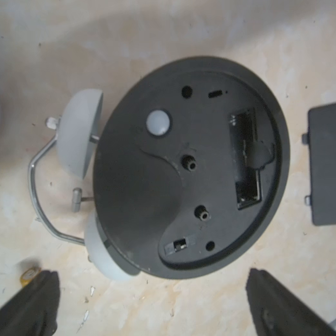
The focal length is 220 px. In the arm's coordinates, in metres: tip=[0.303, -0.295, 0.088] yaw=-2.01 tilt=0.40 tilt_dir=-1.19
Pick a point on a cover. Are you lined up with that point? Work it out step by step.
Cover: at (330, 164)
Going straight down, the gripper lands at: (138, 255)
Gap right in the image ≈ 0.065 m
Gap up in the image ≈ 0.047 m
Image right, in the arm's axes = (cos(yaw), sin(yaw)) = (cos(-2.01), sin(-2.01)) = (-0.425, -0.905)
Image up, in the arm's axes = (-sin(yaw), cos(yaw)) = (0.905, -0.425)
Move = gap right × image right + gap up × image up = 0.065 × (-0.425, -0.905) + 0.047 × (0.905, -0.425) = (0.015, -0.079) m
Goal = tip + move = (0.303, -0.295) + (0.015, -0.079) = (0.318, -0.374) m
Distance to move = √(0.015² + (-0.079)²) = 0.080 m
Lined up (within 0.02 m)? 0.080 ≥ 0.02, so no
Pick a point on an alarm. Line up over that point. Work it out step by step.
Alarm: at (188, 164)
Going straight down, the gripper lands at: (138, 255)
Gap right in the image ≈ 0.027 m
Gap up in the image ≈ 0.041 m
Image right, in the arm's axes = (cos(yaw), sin(yaw)) = (cos(-2.01), sin(-2.01)) = (-0.425, -0.905)
Image up, in the arm's axes = (-sin(yaw), cos(yaw)) = (0.905, -0.425)
Move = gap right × image right + gap up × image up = 0.027 × (-0.425, -0.905) + 0.041 × (0.905, -0.425) = (0.026, -0.042) m
Goal = tip + move = (0.303, -0.295) + (0.026, -0.042) = (0.329, -0.337) m
Distance to move = √(0.026² + (-0.042)²) = 0.049 m
Lined up to begin with (within 0.02 m)? 0.049 ≥ 0.02, so no
